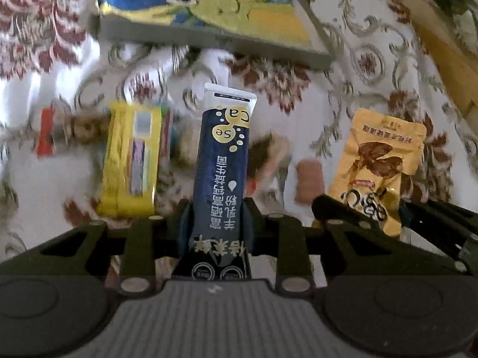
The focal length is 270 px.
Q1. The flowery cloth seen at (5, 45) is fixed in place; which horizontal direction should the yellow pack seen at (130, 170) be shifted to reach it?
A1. left

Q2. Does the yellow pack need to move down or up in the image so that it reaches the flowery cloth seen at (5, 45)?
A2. up

